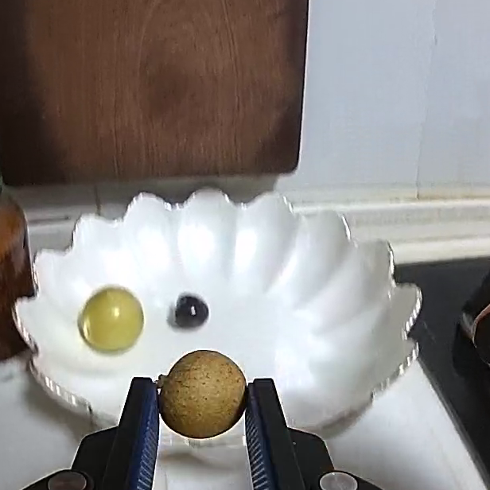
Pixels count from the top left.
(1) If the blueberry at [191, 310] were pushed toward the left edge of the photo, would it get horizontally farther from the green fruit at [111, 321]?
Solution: No.
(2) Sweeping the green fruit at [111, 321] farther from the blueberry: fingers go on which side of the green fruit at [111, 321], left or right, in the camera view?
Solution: Right.
